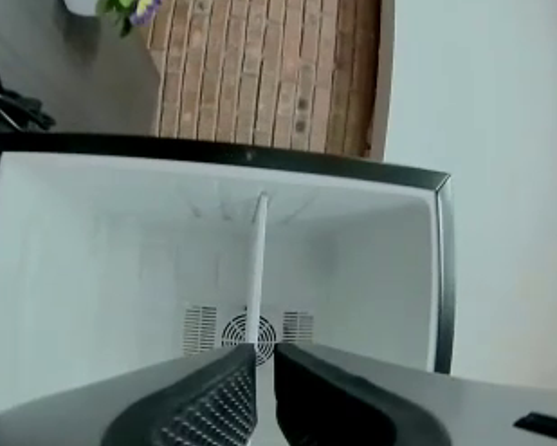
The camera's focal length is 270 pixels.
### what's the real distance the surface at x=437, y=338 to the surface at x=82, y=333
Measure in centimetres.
44 cm

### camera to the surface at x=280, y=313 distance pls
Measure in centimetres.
40 cm

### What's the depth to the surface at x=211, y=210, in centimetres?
33 cm

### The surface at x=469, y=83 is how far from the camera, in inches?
28 in

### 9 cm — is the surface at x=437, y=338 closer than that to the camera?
No

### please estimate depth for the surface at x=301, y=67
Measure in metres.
0.76 m

